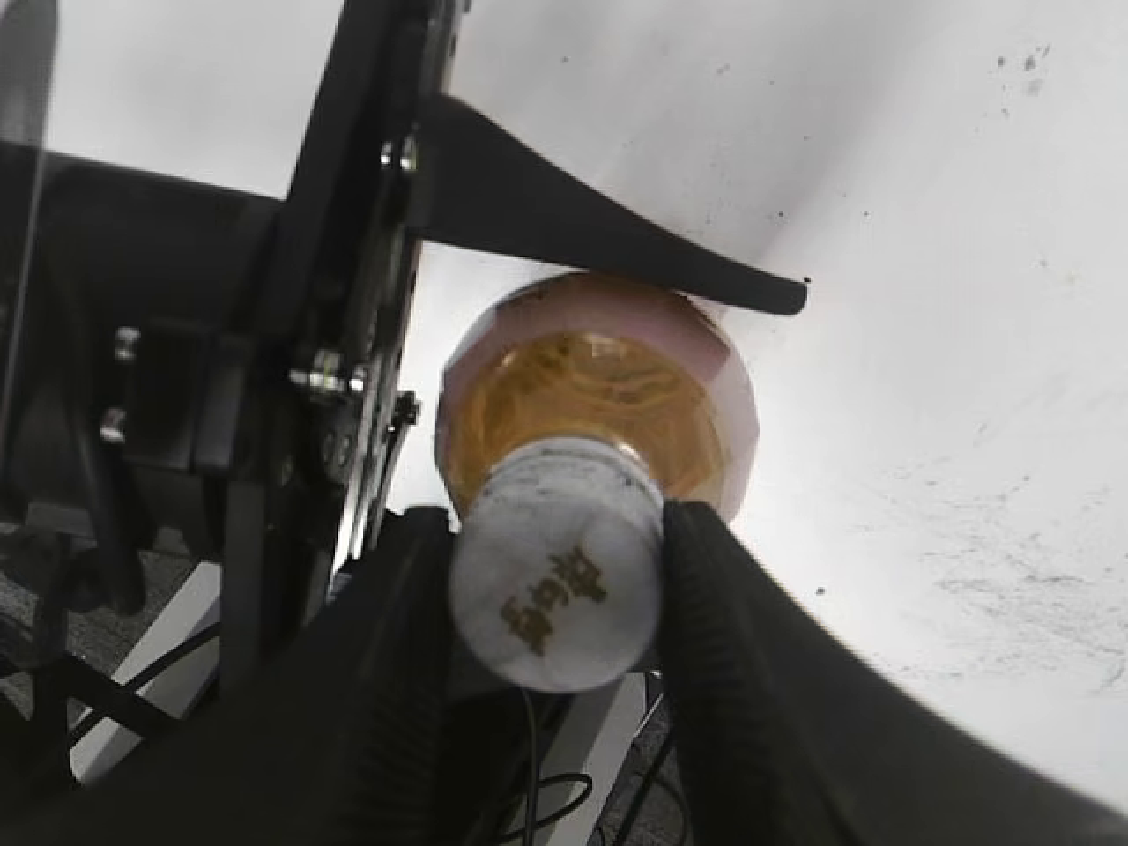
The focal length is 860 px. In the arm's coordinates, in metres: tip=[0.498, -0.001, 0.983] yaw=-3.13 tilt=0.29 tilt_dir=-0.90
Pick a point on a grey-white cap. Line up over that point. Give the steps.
Grey-white cap: at (554, 566)
Spot straight below the gripper: (559, 572)
Offset right in the picture ≈ 0.001 m
Offset up in the picture ≈ 0.005 m
Picture right, in the arm's axes = (cos(yaw), sin(yaw)) = (cos(-3.13), sin(-3.13)) = (-1.000, -0.012)
Picture up, in the arm's axes = (-sin(yaw), cos(yaw)) = (0.012, -1.000)
Move = offset right × picture right + offset up × picture up = 0.001 × (-1.000, -0.012) + 0.005 × (0.012, -1.000) = (-0.001, -0.005) m
New position = tip + move = (0.498, -0.001) + (-0.001, -0.005) = (0.497, -0.006) m
Length of the move = √((-0.001)² + (-0.005)²) = 0.005 m
Already lined up (within 0.02 m)? 0.005 < 0.02, so yes
